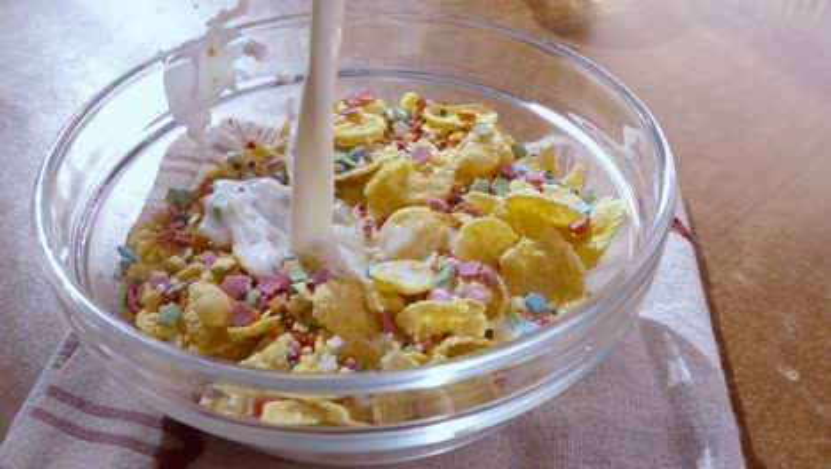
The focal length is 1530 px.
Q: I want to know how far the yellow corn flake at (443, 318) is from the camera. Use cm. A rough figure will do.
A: Somewhere near 42 centimeters.
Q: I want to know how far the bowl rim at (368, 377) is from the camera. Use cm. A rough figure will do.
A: Somewhere near 38 centimeters.
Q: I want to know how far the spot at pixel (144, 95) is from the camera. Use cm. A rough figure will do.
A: Somewhere near 50 centimeters.
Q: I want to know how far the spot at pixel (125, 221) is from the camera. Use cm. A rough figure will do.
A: Somewhere near 49 centimeters.
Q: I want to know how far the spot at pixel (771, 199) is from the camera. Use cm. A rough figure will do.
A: Somewhere near 53 centimeters.
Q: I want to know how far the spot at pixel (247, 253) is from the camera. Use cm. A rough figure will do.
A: Somewhere near 45 centimeters.
